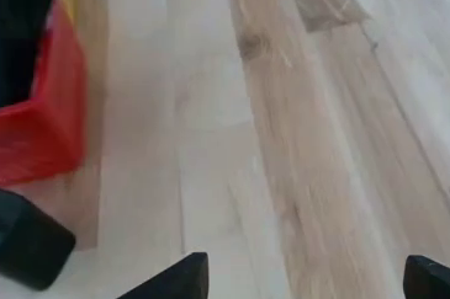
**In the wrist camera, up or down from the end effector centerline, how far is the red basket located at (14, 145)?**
Up by 0.6 inches

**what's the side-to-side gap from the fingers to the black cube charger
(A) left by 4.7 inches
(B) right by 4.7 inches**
A

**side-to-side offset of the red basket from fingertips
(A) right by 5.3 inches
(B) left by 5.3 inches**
B

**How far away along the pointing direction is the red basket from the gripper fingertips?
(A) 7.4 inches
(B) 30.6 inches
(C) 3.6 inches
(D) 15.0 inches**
C

